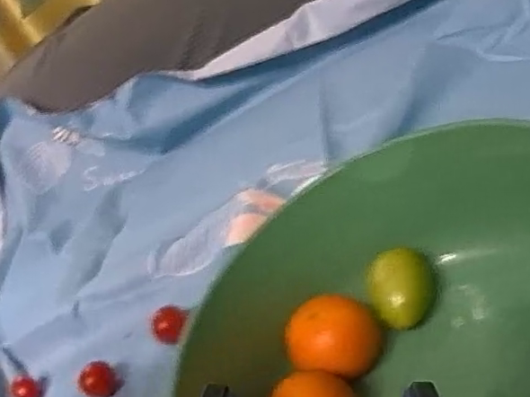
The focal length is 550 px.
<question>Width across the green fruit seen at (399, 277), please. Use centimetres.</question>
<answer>3.5 centimetres</answer>
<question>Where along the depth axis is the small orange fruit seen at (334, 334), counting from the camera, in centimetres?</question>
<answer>26.5 centimetres</answer>
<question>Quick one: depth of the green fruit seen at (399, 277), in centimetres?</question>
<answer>27.8 centimetres</answer>
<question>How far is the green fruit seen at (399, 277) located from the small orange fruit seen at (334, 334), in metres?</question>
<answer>0.045 metres</answer>
